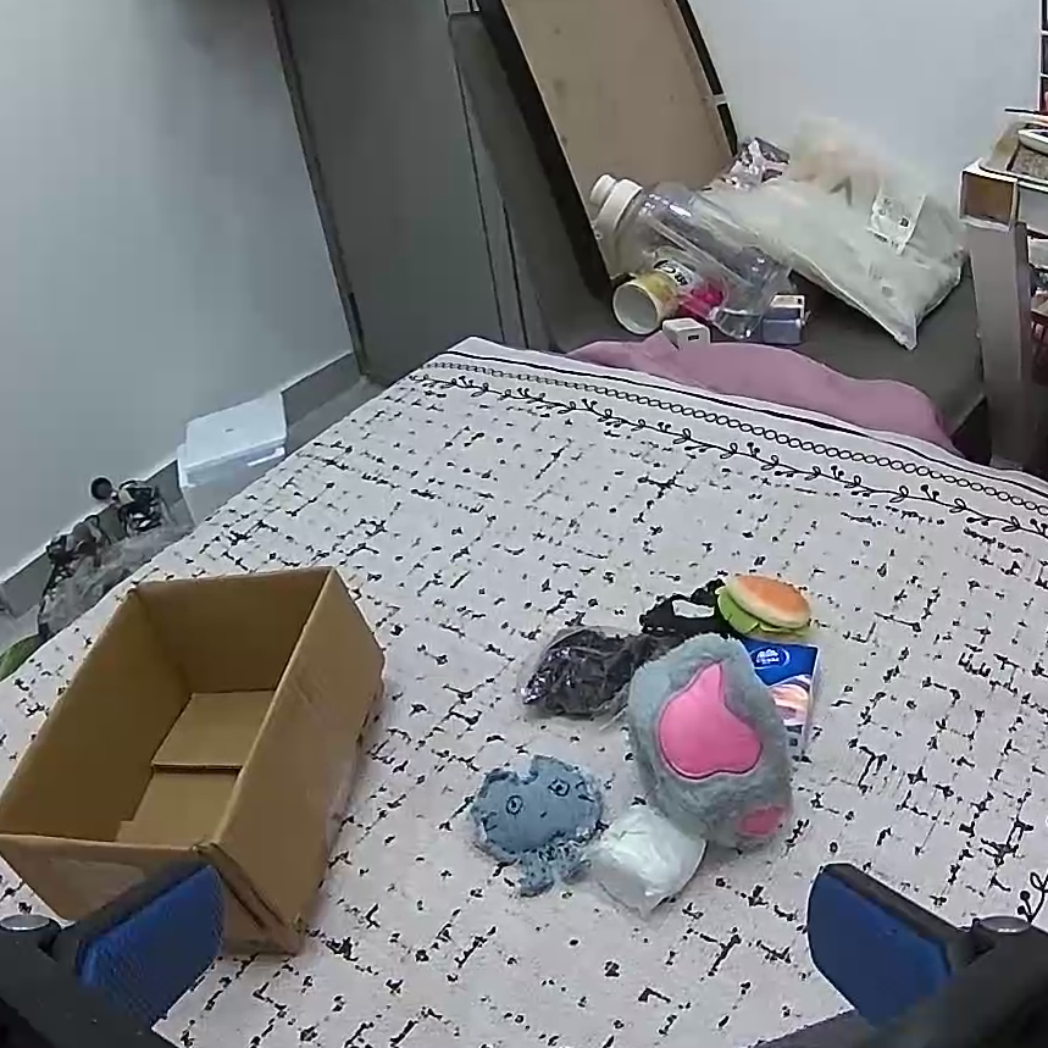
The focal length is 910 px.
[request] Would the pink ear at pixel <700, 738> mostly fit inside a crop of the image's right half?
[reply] yes
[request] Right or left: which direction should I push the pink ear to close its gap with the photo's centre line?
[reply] left
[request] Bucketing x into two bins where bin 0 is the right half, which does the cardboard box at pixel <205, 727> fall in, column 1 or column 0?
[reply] column 1
